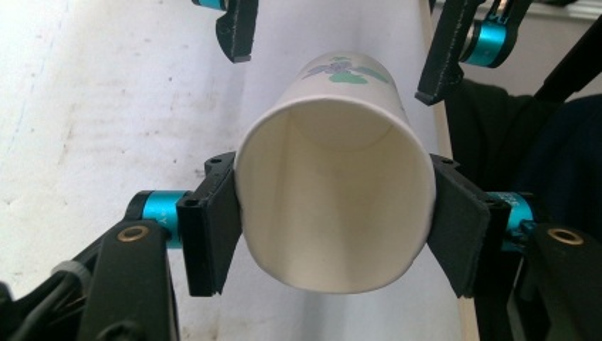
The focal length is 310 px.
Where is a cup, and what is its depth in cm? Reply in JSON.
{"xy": [332, 166], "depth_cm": 14.6}
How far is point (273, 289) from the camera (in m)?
0.183
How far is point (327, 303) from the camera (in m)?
0.180
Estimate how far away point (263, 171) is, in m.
0.109
